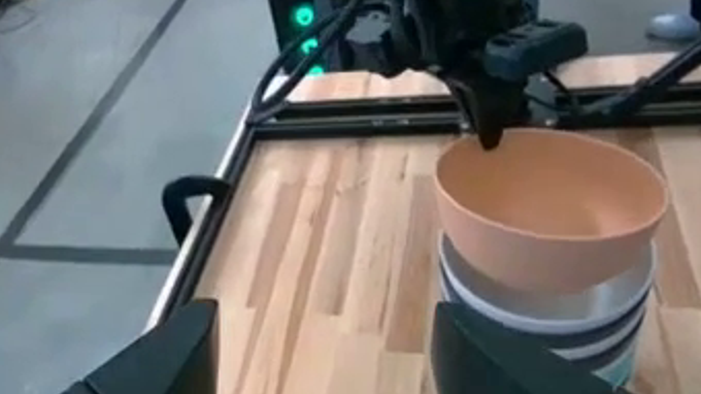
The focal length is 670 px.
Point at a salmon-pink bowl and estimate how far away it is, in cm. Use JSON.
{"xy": [553, 203], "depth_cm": 47.6}
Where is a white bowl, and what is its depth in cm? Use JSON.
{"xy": [549, 314], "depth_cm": 44.3}
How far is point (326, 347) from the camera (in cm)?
71.0
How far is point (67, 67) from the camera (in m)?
3.571
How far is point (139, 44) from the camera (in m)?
3.596
